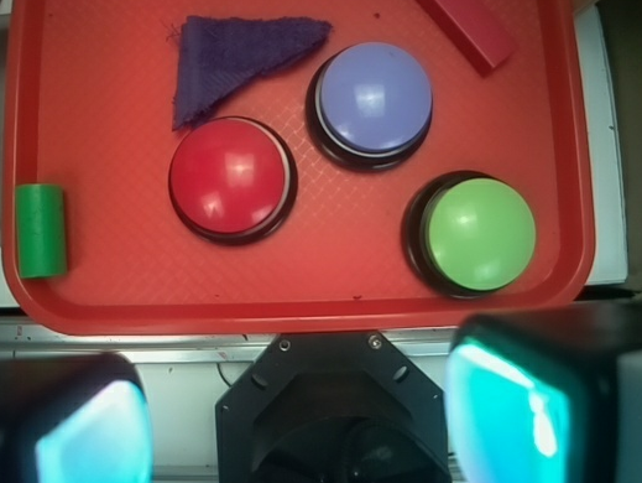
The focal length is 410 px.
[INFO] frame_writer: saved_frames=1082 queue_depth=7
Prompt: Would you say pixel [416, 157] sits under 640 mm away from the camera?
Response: Yes.

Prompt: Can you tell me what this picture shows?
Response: A red tray seen from above holds three round push buttons, a piece of dark purple cloth, a green cylinder and a red block, with parts of a robot gripper at the bottom.

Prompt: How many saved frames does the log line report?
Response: The log line reports 1082 saved frames.

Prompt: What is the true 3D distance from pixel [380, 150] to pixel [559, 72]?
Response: 157 mm.

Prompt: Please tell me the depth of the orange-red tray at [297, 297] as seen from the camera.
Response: 280 mm.

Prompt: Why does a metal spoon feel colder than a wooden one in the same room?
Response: Metal conducts heat away from your hand faster than wood does.

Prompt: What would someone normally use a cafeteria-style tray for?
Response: Carrying food and dishes.

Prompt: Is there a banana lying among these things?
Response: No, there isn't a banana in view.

